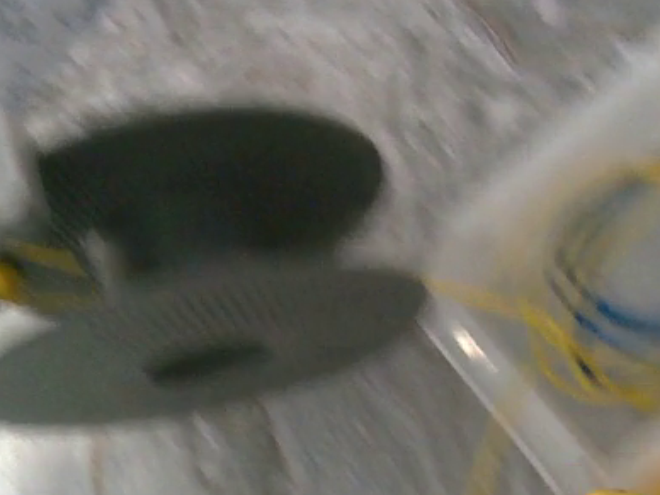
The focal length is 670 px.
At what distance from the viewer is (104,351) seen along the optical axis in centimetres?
22.7

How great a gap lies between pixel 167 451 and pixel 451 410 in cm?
18.0

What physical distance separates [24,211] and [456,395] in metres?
0.227

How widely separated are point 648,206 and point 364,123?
0.578 feet

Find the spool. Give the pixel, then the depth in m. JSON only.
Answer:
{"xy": [198, 327], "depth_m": 0.225}

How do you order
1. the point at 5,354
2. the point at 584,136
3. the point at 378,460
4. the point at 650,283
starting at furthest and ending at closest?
the point at 378,460 → the point at 650,283 → the point at 584,136 → the point at 5,354

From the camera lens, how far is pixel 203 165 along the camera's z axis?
250 mm

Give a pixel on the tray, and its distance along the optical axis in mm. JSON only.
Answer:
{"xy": [555, 174], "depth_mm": 283}

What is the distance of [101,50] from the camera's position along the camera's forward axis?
570 mm

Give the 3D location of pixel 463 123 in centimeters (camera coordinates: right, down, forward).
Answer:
(7.6, -7.1, 39.0)

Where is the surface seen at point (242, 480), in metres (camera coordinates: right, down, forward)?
(-0.050, 0.133, 0.372)

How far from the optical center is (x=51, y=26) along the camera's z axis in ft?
2.053

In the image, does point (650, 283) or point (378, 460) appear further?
point (378, 460)

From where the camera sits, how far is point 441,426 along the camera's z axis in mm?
335

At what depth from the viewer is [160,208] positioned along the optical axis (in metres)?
0.255

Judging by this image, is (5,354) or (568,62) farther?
(568,62)

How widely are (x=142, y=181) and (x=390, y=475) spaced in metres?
0.196

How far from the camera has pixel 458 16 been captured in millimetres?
416

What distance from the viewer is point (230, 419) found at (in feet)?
1.276
